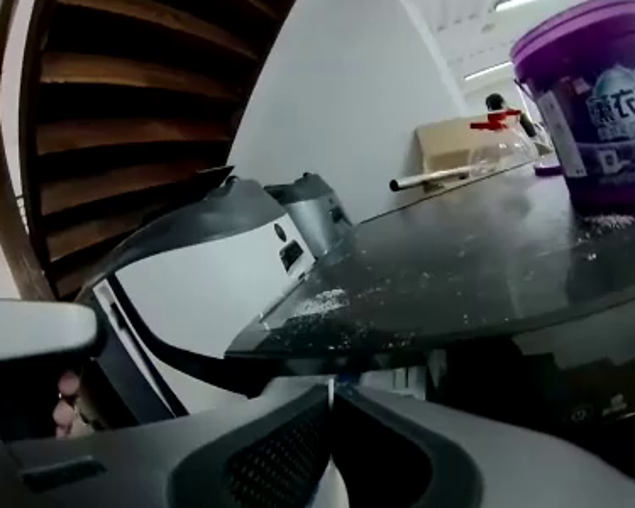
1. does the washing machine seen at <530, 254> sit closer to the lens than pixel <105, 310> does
yes
